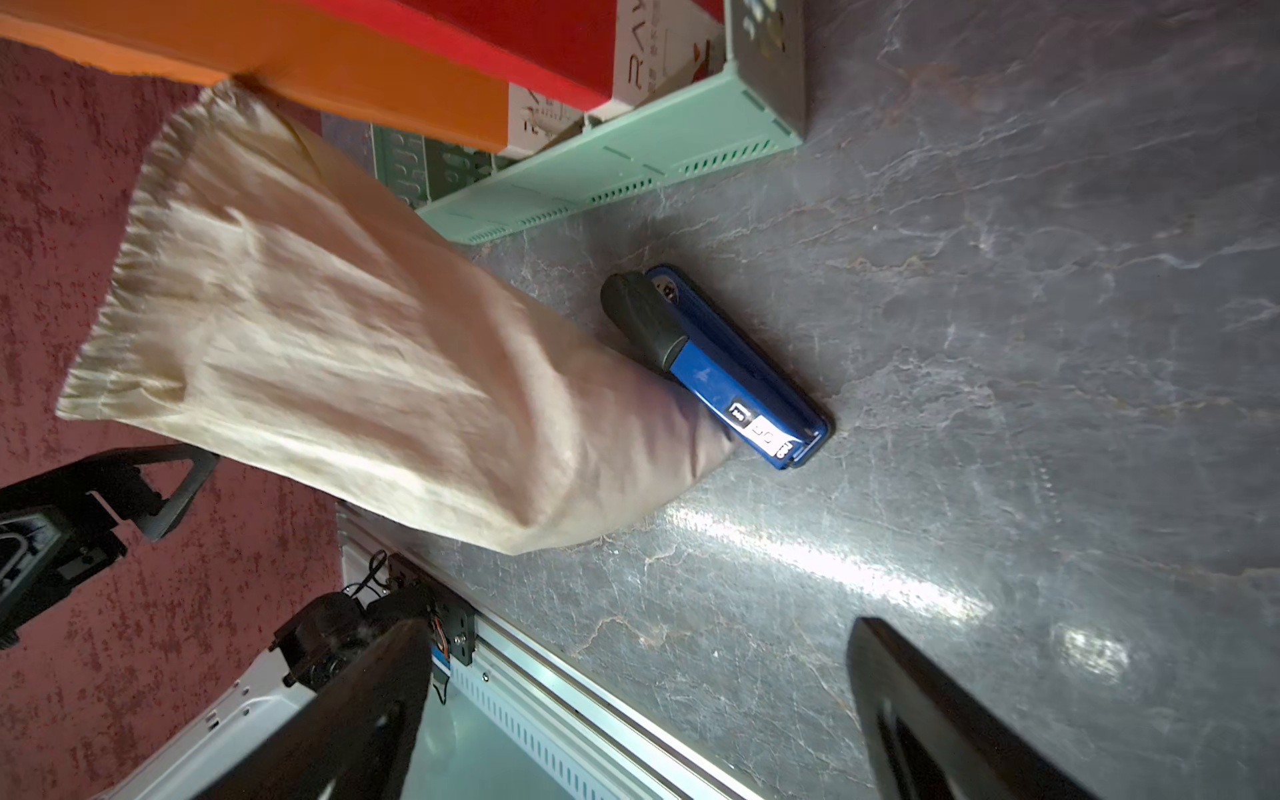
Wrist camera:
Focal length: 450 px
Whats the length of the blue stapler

Roughly 5.6 inches

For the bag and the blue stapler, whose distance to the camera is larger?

The blue stapler

